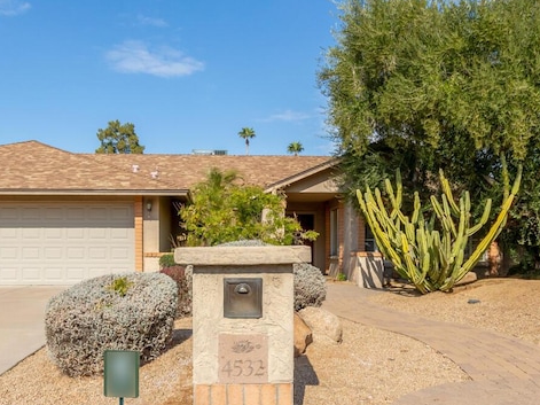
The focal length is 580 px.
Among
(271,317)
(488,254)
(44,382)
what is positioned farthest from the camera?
(488,254)

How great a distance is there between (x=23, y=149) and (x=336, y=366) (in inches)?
693

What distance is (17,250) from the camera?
53.3ft

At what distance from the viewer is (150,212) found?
16.8 m

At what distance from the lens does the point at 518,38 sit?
12.6m

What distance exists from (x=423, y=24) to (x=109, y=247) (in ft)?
33.2

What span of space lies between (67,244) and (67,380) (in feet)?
36.7

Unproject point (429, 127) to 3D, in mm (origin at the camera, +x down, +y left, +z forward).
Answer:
(-1532, -3349, 12661)

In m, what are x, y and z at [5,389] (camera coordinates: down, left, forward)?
(1.92, 2.72, 5.70)

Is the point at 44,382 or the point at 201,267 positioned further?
the point at 44,382

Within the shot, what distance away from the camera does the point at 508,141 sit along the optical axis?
12471 millimetres

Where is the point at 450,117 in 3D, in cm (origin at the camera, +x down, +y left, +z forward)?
(-171, -370, 1241)

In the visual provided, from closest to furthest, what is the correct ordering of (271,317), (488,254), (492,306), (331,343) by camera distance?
(271,317)
(331,343)
(492,306)
(488,254)

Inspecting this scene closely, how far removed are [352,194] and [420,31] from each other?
431 cm

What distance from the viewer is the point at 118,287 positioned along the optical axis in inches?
246

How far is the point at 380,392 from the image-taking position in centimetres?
565

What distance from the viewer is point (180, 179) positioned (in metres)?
18.4

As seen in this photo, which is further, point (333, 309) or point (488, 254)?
point (488, 254)

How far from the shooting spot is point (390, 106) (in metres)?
13.0

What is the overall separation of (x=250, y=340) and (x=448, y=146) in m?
10.4

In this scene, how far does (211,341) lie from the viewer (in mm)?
4163

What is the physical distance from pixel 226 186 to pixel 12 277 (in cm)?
839
